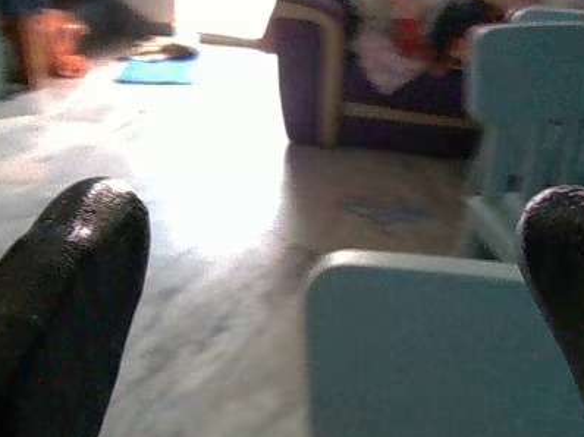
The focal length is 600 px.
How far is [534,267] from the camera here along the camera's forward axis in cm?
10.3

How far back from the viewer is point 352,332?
48.2 centimetres

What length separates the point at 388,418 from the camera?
505mm

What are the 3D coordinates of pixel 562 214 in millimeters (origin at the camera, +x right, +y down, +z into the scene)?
(43, -1, 94)

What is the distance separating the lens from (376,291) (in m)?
0.467

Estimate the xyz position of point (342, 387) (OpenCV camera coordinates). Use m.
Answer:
(0.042, 0.139, 0.503)

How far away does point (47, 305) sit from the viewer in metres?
0.068

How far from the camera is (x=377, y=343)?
0.481m

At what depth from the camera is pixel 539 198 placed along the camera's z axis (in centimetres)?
10.5

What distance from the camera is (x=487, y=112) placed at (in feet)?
3.711

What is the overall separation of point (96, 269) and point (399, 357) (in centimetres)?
42.9

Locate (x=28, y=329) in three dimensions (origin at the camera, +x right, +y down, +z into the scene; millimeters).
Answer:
(-28, 12, 65)

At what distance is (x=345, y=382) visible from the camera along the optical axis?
1.641ft
